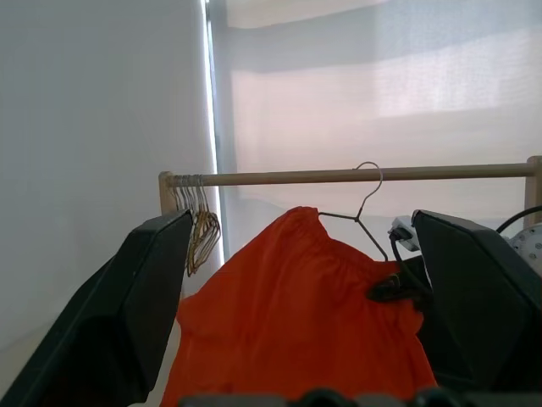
The surface at (120,281) and the surface at (214,220) sit about 84.9 cm from each other.
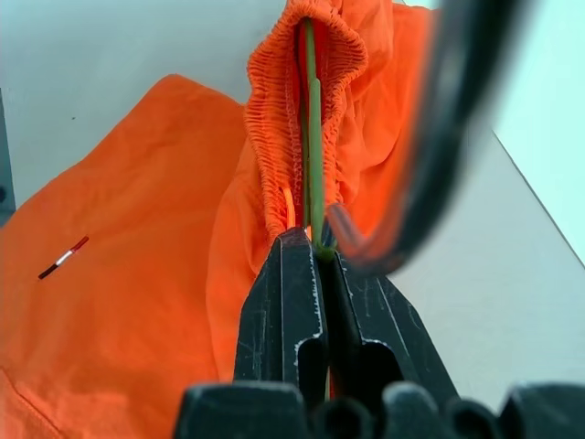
The surface at (116,207) and the surface at (123,188) sit about 1.5 cm from each other.
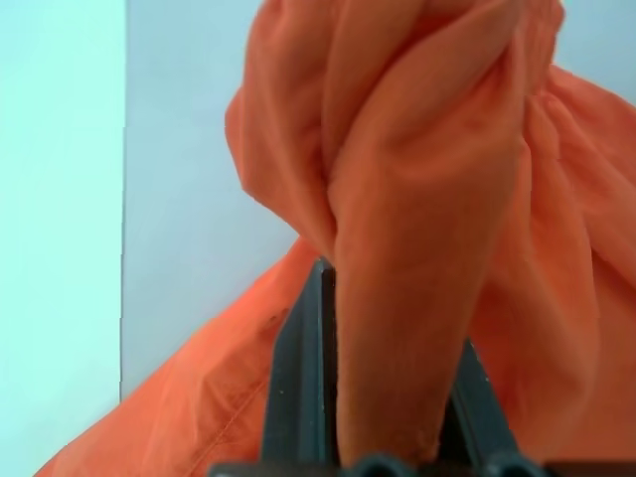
The fabric seen at (427,248) and the surface at (297,362) sit about 2.9 cm from each other.
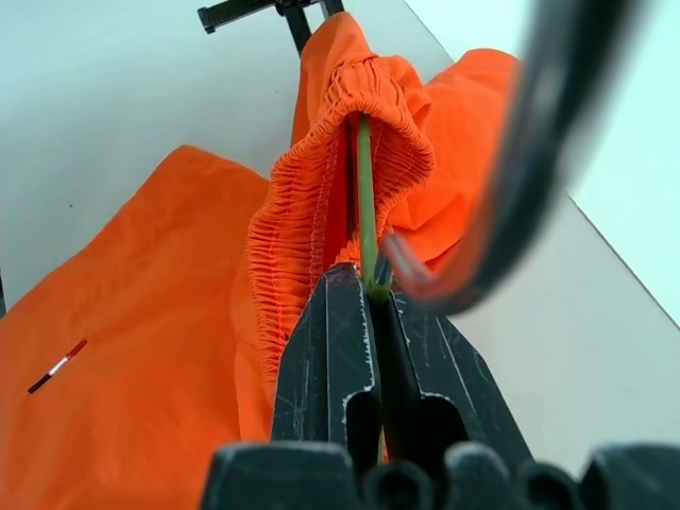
The surface at (30,435) and the surface at (325,164) sit about 21.6 cm from each other.
